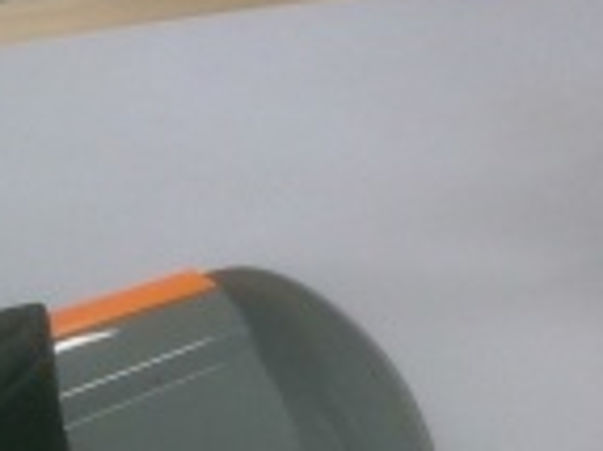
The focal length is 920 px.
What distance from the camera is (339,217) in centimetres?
31.0

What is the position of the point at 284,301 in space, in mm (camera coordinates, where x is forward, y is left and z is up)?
(236, 4, -20)

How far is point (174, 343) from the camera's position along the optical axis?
0.785 ft

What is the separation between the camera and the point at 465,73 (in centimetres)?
42.6

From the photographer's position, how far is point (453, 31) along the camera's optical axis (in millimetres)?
467

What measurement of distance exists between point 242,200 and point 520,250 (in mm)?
95

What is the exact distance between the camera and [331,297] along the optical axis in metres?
0.273

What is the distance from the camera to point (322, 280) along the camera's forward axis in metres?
0.278

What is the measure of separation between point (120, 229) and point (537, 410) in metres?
0.139

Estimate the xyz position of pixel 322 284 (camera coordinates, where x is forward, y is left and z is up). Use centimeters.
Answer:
(27.7, -0.7, -1.8)

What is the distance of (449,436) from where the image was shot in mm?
227

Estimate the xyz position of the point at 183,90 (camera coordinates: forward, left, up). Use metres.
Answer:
(0.380, 0.046, 0.054)

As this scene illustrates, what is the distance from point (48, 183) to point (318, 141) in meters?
0.101

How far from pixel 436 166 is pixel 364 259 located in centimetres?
7.3

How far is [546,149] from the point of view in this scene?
368 mm

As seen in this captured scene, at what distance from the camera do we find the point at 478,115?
1.278 ft
